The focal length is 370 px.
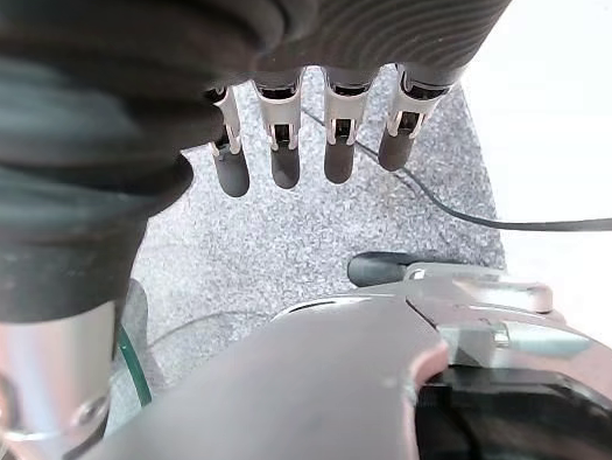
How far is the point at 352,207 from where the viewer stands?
2.138ft

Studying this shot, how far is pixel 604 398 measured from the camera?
0.08m

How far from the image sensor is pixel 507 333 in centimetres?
10.3

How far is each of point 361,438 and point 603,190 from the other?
0.70 m

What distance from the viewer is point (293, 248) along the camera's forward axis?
67.0 cm

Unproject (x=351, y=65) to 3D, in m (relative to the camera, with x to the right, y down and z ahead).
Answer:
(0.012, -0.042, 0.099)

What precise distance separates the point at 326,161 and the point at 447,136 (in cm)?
51.0

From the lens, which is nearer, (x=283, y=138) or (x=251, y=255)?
(x=283, y=138)

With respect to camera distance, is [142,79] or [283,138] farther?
[283,138]

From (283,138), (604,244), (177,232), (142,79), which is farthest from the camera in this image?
(177,232)

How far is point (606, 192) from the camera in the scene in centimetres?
58.4

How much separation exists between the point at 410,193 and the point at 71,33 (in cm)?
63.0

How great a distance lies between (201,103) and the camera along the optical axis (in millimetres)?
62

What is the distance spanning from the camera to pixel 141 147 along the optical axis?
0.05m

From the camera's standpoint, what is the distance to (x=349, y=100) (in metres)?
0.14

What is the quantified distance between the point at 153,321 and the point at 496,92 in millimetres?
743

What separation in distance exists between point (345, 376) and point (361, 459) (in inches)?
0.54

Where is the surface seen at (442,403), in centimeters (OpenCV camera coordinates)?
(3.1, 4.0, 8.3)

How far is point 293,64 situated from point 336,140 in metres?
0.07

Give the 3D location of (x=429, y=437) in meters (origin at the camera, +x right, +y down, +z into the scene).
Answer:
(0.027, 0.045, 0.077)

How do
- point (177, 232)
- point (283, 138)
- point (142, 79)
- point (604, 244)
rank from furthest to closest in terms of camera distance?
1. point (177, 232)
2. point (604, 244)
3. point (283, 138)
4. point (142, 79)

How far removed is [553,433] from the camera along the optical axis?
0.07 meters

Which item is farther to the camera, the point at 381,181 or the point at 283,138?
the point at 381,181
